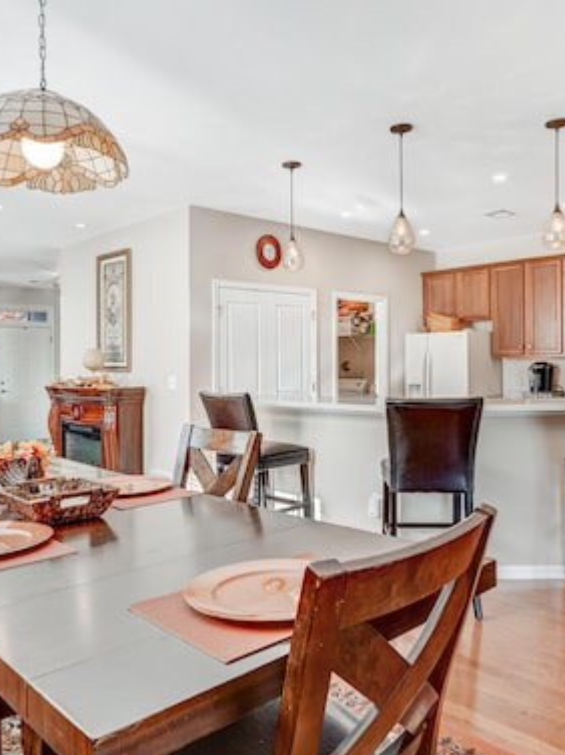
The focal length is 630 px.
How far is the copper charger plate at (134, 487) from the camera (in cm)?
207.2
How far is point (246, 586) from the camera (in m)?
1.146
